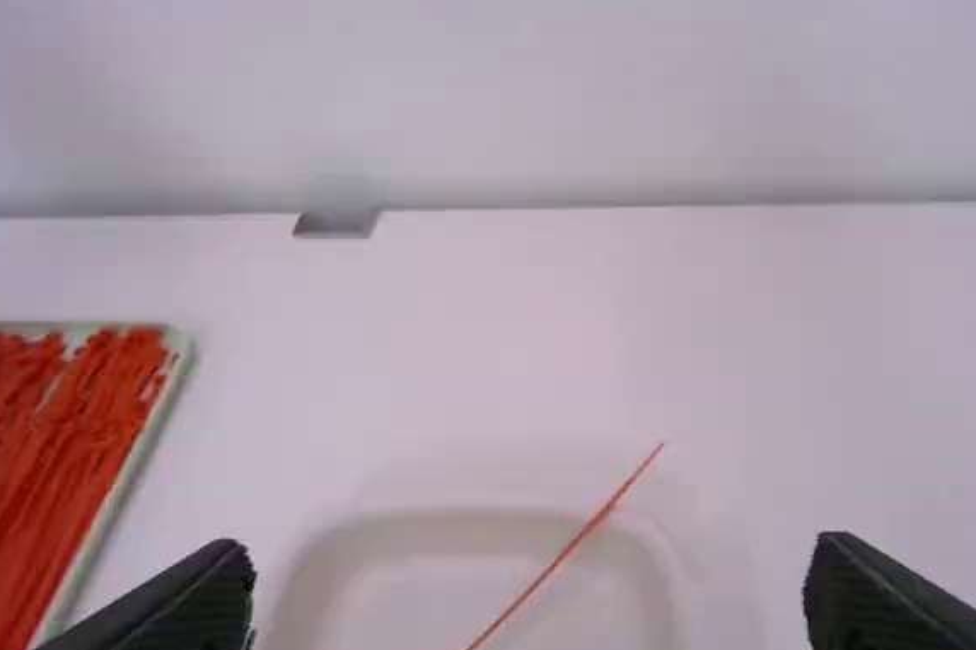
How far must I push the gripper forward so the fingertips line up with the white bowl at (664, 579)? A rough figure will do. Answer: approximately 0.15m
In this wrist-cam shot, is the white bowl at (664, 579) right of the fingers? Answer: yes
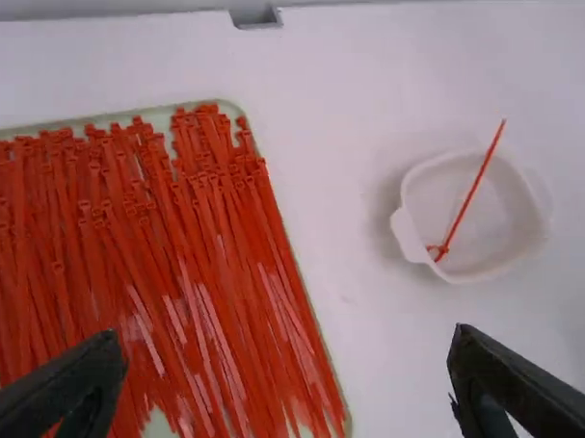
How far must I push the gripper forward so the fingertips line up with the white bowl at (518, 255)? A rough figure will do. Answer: approximately 0.30m
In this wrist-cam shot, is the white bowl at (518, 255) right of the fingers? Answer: yes
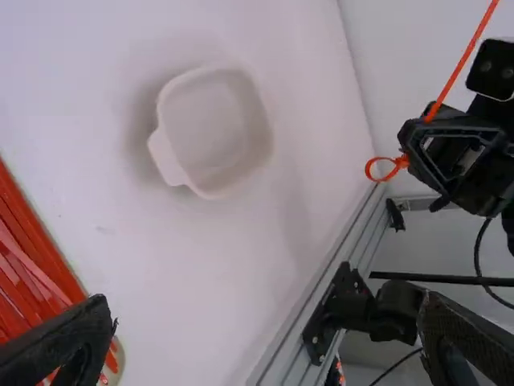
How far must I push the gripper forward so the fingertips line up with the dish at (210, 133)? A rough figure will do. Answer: approximately 0.34m
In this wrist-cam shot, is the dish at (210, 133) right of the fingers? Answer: no
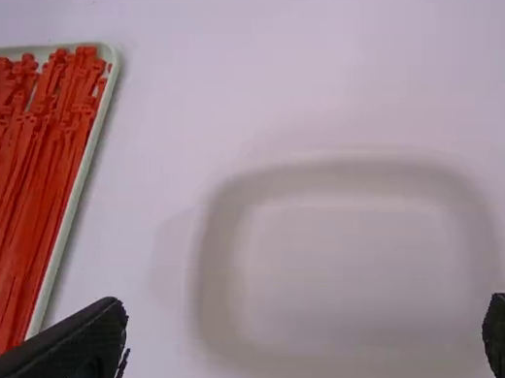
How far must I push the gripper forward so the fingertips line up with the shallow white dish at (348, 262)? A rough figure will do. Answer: approximately 0.14m
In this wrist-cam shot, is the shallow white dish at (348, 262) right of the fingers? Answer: yes
